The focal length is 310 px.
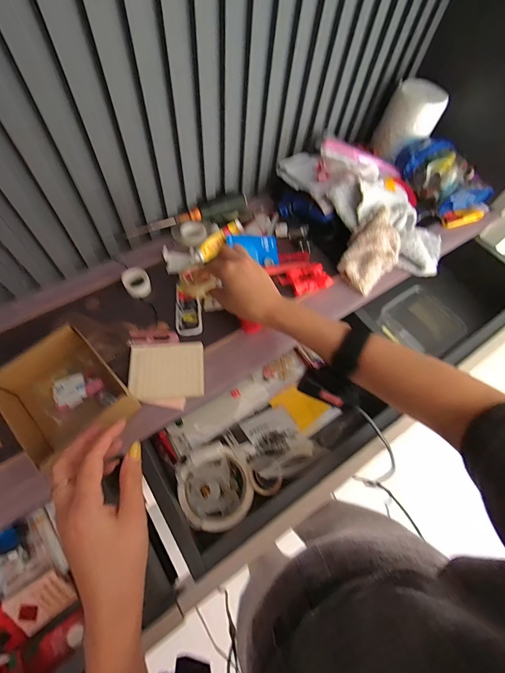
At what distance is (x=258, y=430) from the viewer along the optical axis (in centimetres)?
48.6

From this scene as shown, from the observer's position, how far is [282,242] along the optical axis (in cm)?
54.1

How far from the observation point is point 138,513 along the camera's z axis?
25.4 cm

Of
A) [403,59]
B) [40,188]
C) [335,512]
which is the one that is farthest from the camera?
[40,188]

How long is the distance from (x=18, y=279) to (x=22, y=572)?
3.764 feet

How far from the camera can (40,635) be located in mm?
361

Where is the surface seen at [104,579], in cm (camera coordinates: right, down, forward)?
(-10.8, 17.7, 22.1)

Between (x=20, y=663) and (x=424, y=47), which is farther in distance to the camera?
(x=424, y=47)

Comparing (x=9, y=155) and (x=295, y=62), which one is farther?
(x=9, y=155)

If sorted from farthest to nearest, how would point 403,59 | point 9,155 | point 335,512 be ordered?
1. point 9,155
2. point 335,512
3. point 403,59

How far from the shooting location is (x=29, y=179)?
2.981ft

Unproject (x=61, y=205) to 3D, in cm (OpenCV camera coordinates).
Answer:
(-64.9, -44.4, 101.5)

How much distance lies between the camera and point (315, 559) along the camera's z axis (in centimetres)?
40.2

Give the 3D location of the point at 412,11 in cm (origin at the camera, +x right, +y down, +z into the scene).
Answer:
(24.6, -50.1, 48.0)

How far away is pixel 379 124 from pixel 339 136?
0.09m

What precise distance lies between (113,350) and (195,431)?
17.9 cm

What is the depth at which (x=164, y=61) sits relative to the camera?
338 mm

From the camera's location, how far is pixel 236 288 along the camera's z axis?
37.5cm

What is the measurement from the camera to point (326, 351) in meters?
0.34

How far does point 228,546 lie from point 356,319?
1.281ft

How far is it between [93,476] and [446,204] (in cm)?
66.8

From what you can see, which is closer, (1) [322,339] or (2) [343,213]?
(1) [322,339]

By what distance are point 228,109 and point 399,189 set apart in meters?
0.33
